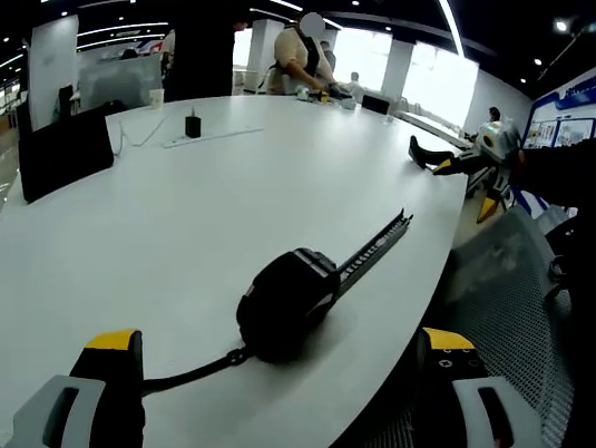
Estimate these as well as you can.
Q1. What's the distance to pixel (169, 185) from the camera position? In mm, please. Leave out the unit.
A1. 350

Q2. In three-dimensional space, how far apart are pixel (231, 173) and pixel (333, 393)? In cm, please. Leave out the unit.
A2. 38.1

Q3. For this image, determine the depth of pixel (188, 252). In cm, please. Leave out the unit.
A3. 25.2

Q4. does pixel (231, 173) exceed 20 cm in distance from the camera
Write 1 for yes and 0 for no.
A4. 1

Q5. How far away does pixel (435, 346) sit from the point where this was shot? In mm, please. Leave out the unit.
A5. 89

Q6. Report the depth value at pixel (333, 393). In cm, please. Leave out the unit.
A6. 16.0

